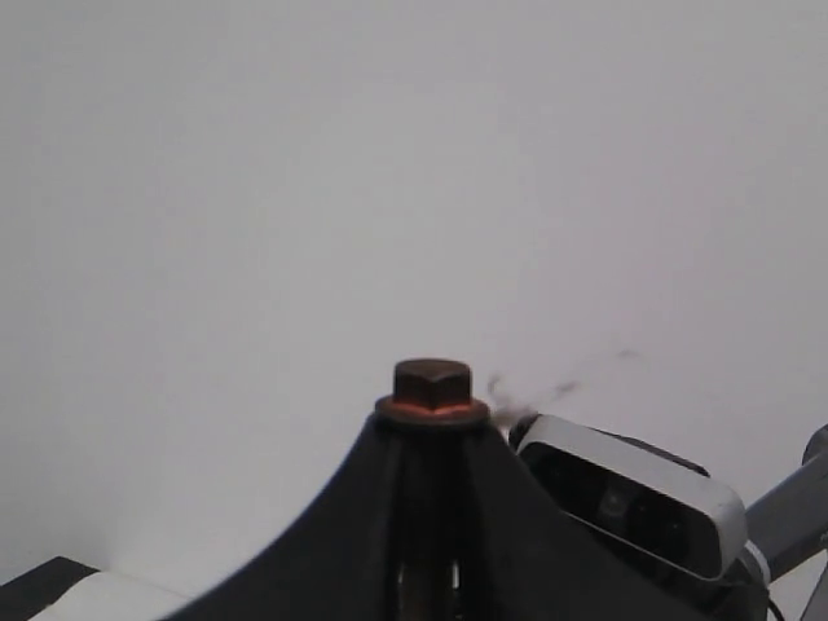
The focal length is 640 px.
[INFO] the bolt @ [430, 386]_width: 0.013 metres
